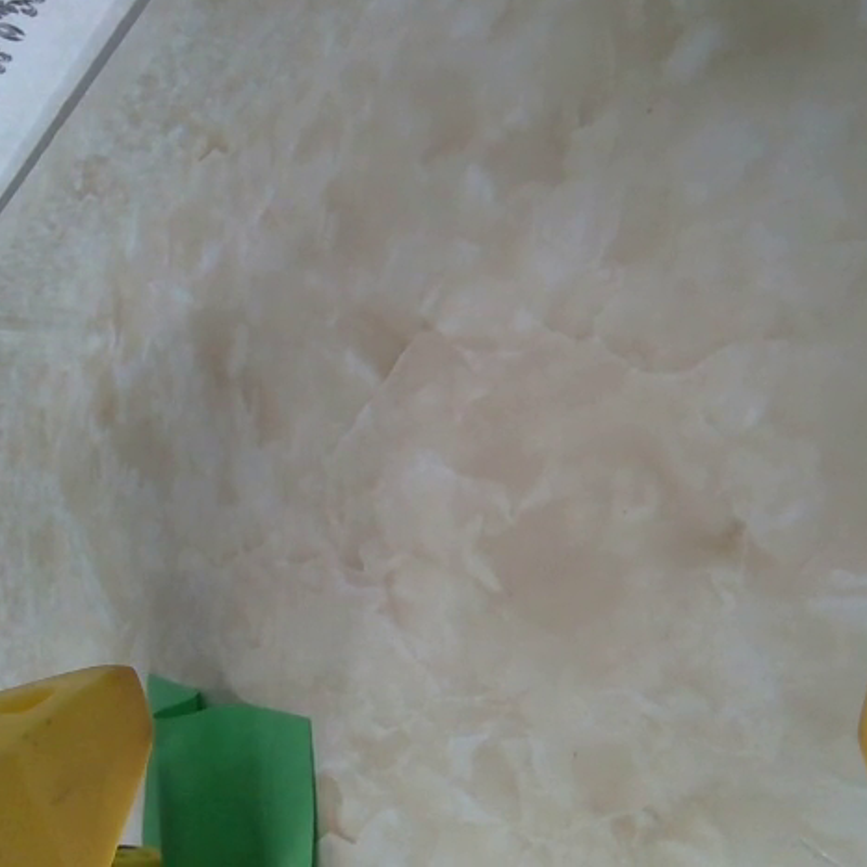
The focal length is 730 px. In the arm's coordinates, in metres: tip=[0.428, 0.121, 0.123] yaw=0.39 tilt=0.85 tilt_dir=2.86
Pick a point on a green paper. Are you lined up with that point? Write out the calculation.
Green paper: pixel (231, 778)
Spot straight below the gripper: (808, 584)
Offset right in the picture ≈ -0.269 m
Offset up in the picture ≈ -0.123 m
Picture right, in the arm's axes = (cos(yaw), sin(yaw)) = (cos(0.39), sin(0.39)) = (0.925, 0.380)
Picture up, in the arm's axes = (-sin(yaw), cos(yaw)) = (-0.380, 0.925)
Move = offset right * picture right + offset up * picture up = -0.269 * (0.925, 0.380) + (-0.123) * (-0.380, 0.925) = (-0.202, -0.216) m
Goal = tip + move = (0.428, 0.121) + (-0.202, -0.216) = (0.226, -0.095) m
Length of the move = sqrt((-0.202)^2 + (-0.216)^2) = 0.296 m
Lined up (within 0.02 m)? 0.296 >= 0.02, so no
